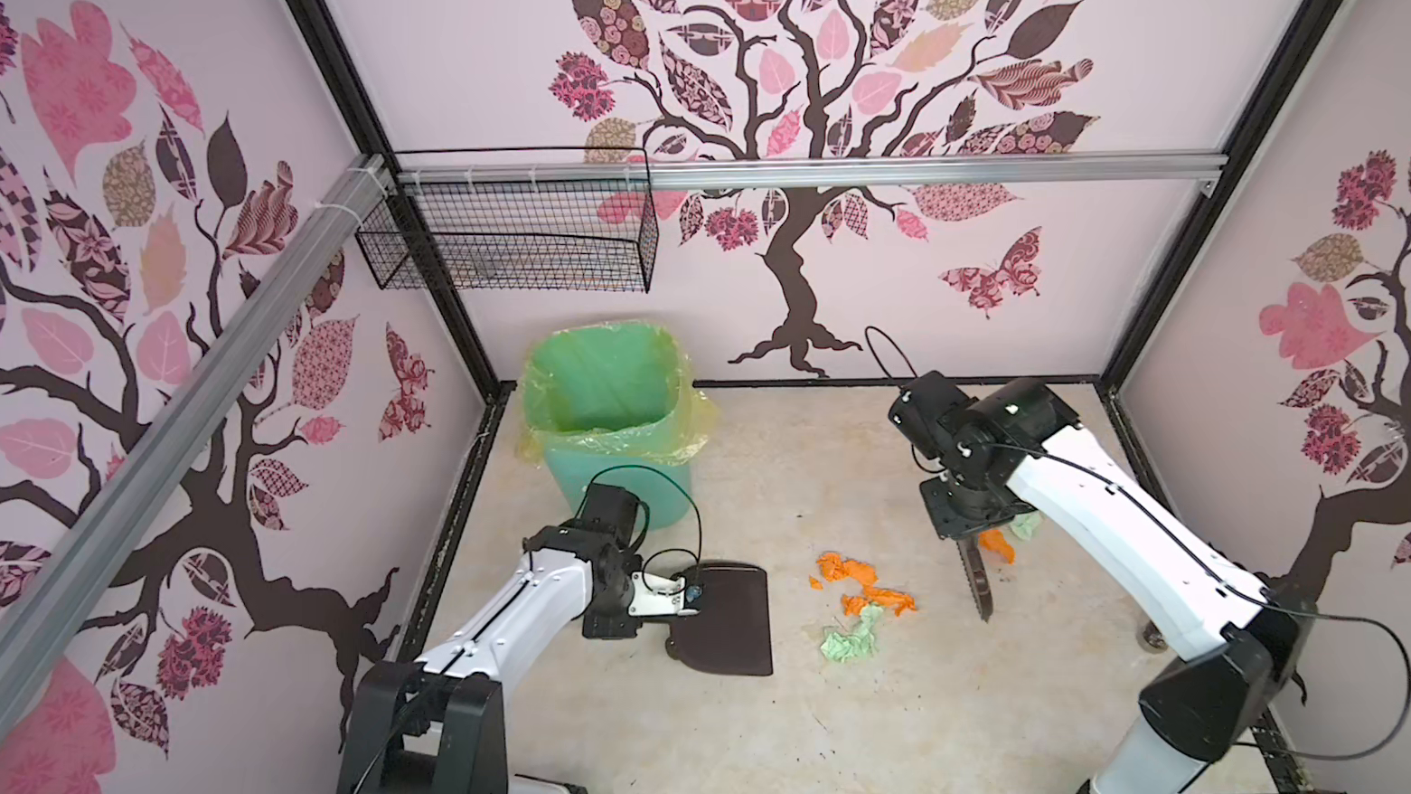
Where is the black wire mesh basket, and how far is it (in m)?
(460, 219), 0.952 m
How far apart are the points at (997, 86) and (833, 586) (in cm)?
72.5
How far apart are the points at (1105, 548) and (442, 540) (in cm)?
99.6
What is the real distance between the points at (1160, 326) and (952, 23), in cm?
64.0
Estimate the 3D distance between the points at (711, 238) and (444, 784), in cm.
83.6
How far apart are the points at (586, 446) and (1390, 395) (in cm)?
92.1
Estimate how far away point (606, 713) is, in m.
0.871
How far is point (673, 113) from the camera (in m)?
0.892
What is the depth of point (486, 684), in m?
0.445
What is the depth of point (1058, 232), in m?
1.059
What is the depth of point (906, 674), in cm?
89.4
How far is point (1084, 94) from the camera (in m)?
0.884
